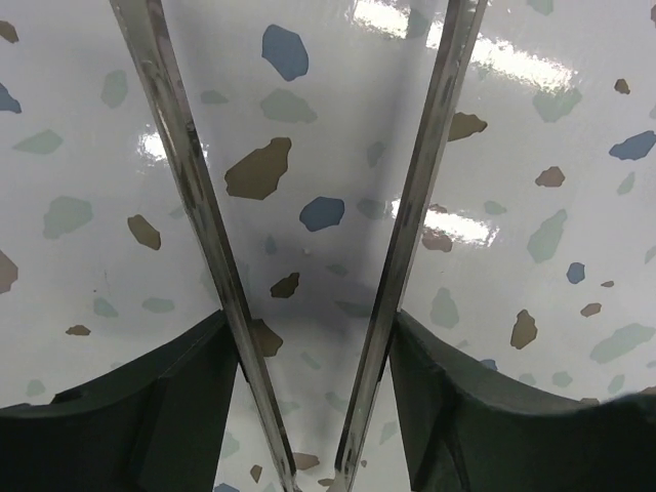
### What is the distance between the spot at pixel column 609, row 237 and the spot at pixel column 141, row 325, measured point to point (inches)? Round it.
Looks like 7 inches.

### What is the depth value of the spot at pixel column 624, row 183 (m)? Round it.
The depth is 0.14 meters.

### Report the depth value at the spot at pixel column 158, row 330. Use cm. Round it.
Looks like 15 centimeters.

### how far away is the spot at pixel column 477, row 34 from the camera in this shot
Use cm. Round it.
Approximately 12 centimeters.

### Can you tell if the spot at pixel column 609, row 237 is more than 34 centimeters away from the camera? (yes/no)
no

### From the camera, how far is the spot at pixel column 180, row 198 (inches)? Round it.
About 5 inches.

